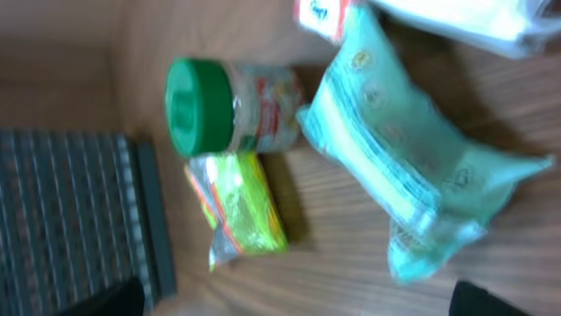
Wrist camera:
Q: lateral offset of the teal packet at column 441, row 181 from the end effector's fingertips.
Answer: right by 5.5 cm
What is the projected distance from the fingertips to the teal packet along the approach direction?
Answer: 4.0 cm
Up or down, and how much, to bring the fingers in line with the teal packet in the wrist camera picture?
Answer: up by 1.8 cm
